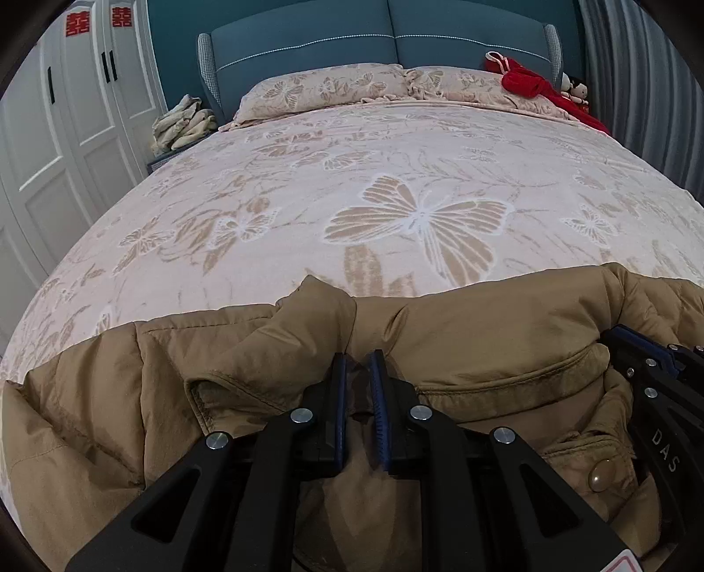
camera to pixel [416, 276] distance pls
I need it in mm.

In this image, the depth of pixel [416, 276] is roughly 155 mm.

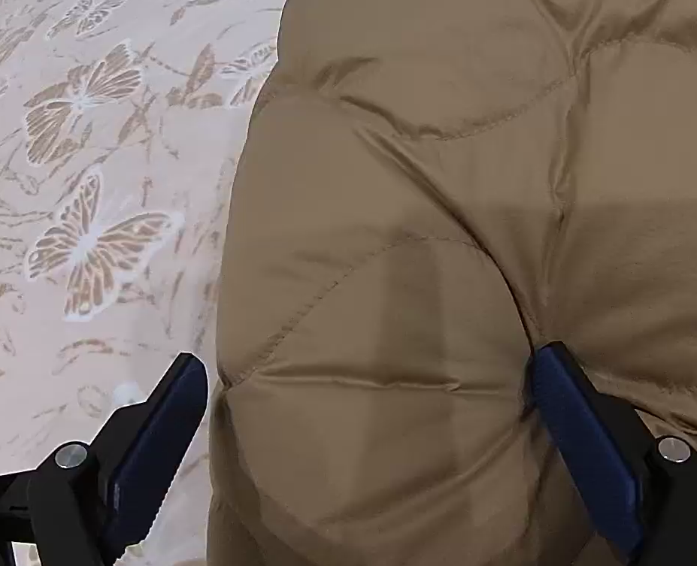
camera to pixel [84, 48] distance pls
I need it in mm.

In this image, the depth of pixel [84, 48] is roughly 371 mm.

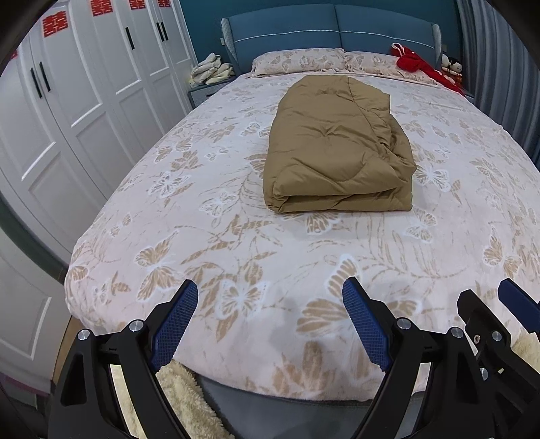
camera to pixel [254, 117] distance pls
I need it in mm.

In this image, the depth of pixel [254, 117] is roughly 658 mm.

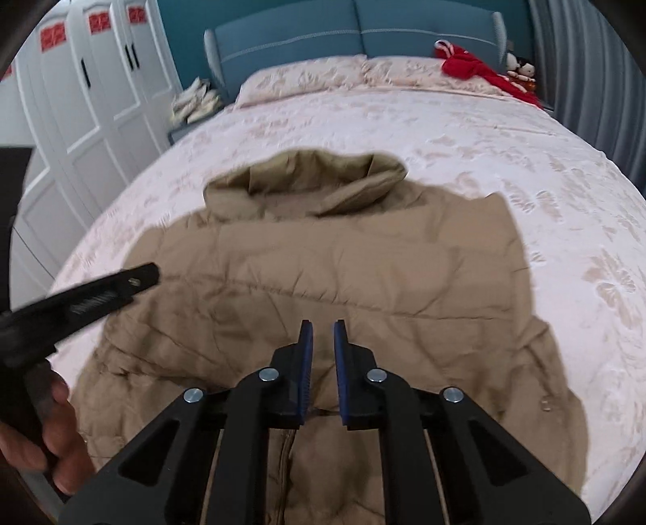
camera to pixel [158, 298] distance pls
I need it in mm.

In this image, the depth of pixel [158, 298] is roughly 176 mm.

